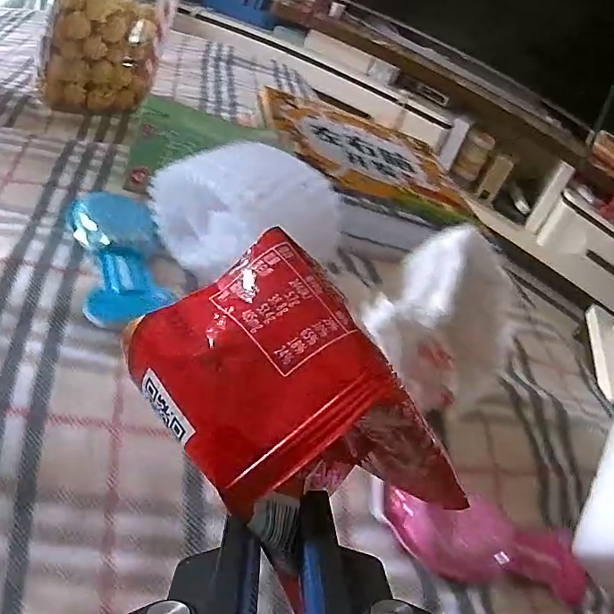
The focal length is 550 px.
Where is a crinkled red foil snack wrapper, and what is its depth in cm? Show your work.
Location: (263, 374)
Endpoints: (208, 477), (384, 357)
Apparent span = √((384 − 208)² + (477 − 357)²) = 213 px
Physical span ≈ 4.1 cm
Depth = focal length × physical span ÷ apparent span = 550 × 4.1 ÷ 213 = 10.6 cm
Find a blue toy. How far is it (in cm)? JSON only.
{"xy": [114, 225], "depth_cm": 24.1}
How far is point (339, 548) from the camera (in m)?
0.097
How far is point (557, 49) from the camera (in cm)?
133.2
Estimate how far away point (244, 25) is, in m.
1.574
